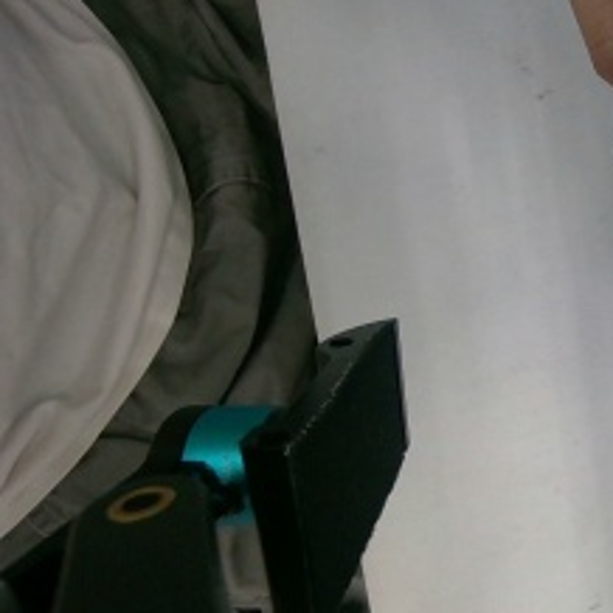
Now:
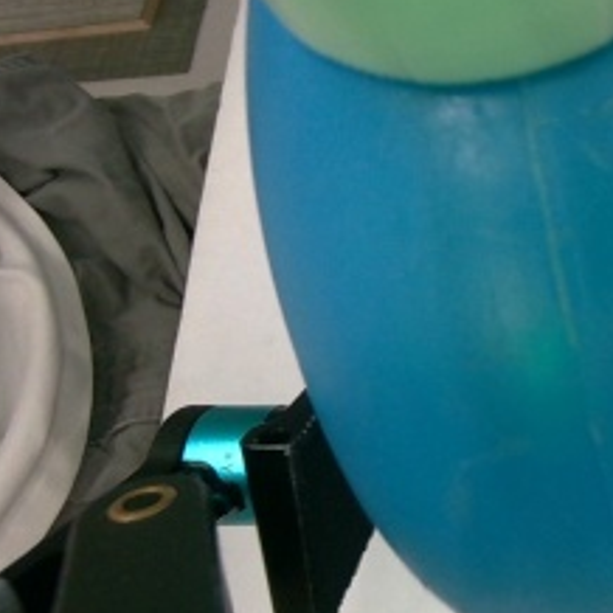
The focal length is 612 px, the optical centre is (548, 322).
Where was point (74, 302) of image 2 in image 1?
[139, 77]
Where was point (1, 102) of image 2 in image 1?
out of view
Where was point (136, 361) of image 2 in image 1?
[200, 133]
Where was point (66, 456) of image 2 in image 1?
[184, 216]
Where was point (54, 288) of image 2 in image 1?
[122, 63]
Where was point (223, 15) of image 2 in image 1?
out of view
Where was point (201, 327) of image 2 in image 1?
[307, 80]
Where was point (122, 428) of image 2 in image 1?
[214, 190]
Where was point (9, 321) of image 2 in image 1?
[101, 94]
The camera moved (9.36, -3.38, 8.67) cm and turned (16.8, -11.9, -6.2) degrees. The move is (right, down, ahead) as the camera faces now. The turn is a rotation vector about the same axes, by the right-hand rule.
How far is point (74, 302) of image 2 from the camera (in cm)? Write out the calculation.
Same point in image 1: (139, 77)
Lens distortion: small
Without the rotation = (139, 77) rotated by (-16.8, 11.9, 6.2) degrees = (338, 253)
Disparity in x = 338 − 74 = 264 px
Pixels from centre = 338 − 548 = -210 px
Depth = (focal length × move right − pixels from centre × move ahead) ÷ disparity = (612 × 9.36 − (-210) × 8.67) ÷ 264 = (5728.32 − (-1820.7)) ÷ 264 = 7549.02 ÷ 264 = 28.6 cm
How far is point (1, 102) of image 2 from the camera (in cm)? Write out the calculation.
Same point in image 1: out of view, so can't triangulate
Depth by eye ≈ 29.9 cm
